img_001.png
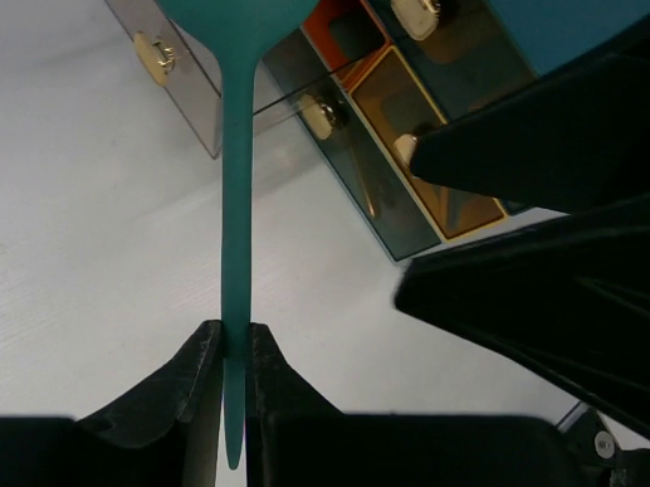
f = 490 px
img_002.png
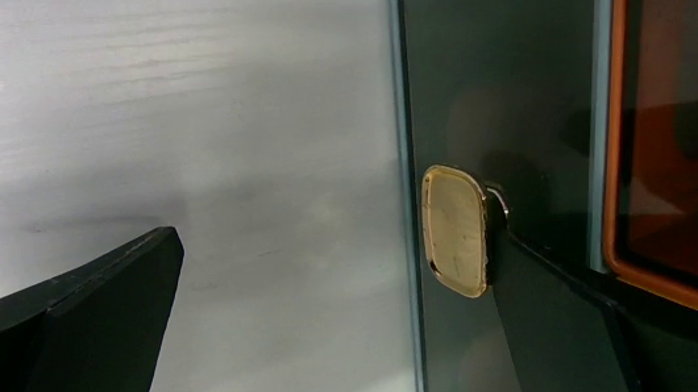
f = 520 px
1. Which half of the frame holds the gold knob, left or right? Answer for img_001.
Left.
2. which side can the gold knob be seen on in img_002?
Right.
